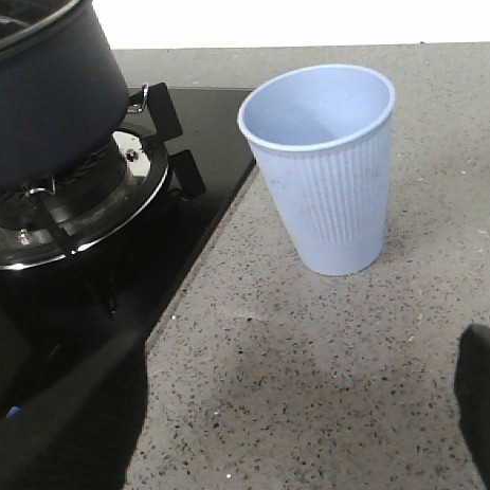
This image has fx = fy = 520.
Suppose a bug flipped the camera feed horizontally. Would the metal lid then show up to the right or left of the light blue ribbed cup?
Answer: Right
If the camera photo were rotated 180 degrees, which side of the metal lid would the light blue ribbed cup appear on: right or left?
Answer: Left
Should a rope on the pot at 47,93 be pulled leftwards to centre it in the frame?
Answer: No
